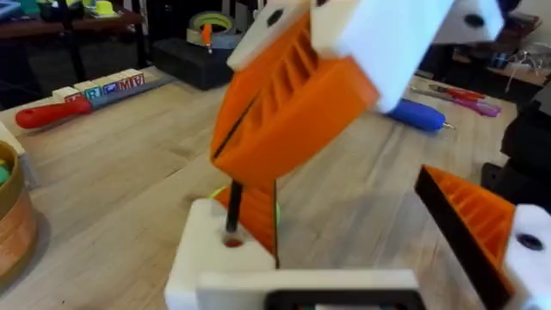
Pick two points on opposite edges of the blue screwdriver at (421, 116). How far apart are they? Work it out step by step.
Actual size ≈ 4.4 cm
Endpoints: (417, 127), (426, 105)
Size in the image = sqrt((426 - 417)^2 + (127 - 105)^2) = 24 px
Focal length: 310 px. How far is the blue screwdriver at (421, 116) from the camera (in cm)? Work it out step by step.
Distance = focal length * actual size / size in the image = 310 * 4.4 / 24 = 56.8 cm
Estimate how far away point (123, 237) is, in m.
0.337
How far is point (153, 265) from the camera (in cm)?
31.3
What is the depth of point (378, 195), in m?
0.445
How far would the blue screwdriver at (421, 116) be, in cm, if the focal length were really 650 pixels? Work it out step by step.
Distance = focal length * actual size / size in the image = 650 * 4.4 / 24 = 119.2 cm
